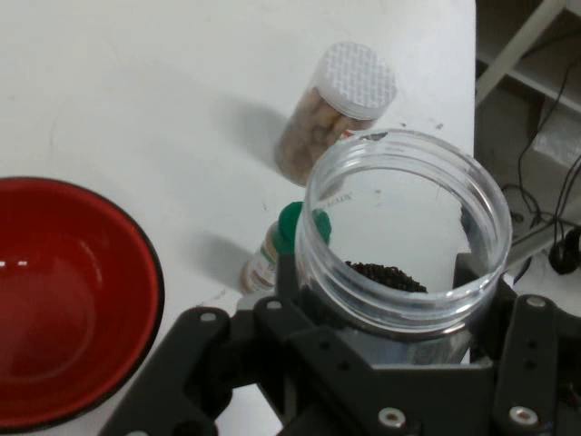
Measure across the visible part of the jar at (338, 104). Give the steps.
True size ≈ 13.3 cm
Edges: (287, 177), (375, 53)
Apparent size = sqrt((375 - 287)^2 + (177 - 53)^2) = 152 px
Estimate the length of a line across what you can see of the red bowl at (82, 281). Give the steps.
True size ≈ 14.0 cm
Edges: (82, 188), (82, 411)
Apparent size = 411 - 188 = 223 px
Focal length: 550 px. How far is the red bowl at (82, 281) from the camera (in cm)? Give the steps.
Depth = focal length * true size / apparent size = 550 * 14.0 / 223 = 34.5 cm
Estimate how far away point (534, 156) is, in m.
1.516
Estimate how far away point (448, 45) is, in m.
0.691
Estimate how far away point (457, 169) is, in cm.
18.2
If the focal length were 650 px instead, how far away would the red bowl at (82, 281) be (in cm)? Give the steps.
Depth = focal length * true size / apparent size = 650 * 14.0 / 223 = 40.8 cm
